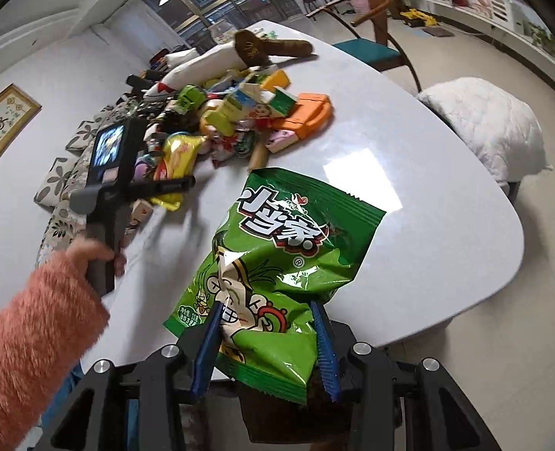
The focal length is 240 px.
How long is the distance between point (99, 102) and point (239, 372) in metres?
3.343

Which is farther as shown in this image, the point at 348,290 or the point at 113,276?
the point at 113,276

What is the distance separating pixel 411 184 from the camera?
0.653 feet

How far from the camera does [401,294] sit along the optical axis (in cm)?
16.1

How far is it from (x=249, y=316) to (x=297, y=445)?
0.961m

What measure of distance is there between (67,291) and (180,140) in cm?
26.8

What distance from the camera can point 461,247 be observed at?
152 mm

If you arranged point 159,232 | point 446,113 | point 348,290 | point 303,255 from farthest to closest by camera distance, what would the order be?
1. point 446,113
2. point 159,232
3. point 348,290
4. point 303,255

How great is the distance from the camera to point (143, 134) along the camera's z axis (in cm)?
22.9

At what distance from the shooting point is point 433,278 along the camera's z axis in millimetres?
154

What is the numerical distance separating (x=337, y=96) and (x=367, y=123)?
3.47 inches

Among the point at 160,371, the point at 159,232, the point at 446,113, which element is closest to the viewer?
the point at 160,371

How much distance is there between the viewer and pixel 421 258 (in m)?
0.166

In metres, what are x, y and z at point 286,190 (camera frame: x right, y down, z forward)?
(0.005, -0.019, 0.131)

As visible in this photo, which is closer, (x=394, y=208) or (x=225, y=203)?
(x=394, y=208)

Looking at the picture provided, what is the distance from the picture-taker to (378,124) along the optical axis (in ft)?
0.825

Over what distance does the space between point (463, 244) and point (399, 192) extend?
0.078 meters

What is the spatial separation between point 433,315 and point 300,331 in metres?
0.117

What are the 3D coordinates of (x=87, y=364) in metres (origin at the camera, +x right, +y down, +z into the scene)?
(-0.406, 0.287, 0.317)

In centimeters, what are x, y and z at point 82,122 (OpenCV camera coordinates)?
(-203.5, -117.3, 170.7)

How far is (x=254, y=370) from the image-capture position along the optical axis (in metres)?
0.092

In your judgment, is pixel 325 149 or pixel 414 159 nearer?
pixel 414 159

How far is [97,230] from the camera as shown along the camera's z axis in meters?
0.201
